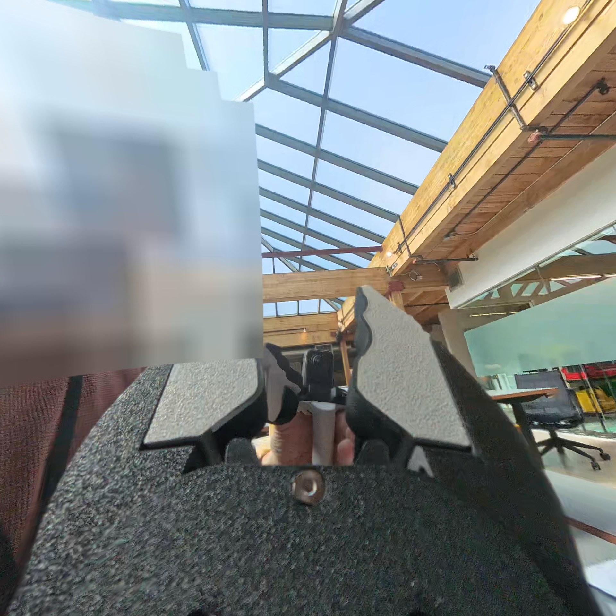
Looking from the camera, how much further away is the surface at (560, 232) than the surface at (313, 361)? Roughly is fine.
3.1 m
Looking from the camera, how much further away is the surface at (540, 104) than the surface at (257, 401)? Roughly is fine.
2.3 m
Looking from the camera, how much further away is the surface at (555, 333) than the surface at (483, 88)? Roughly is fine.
0.7 m
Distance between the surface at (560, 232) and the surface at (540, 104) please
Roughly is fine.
1.9 m
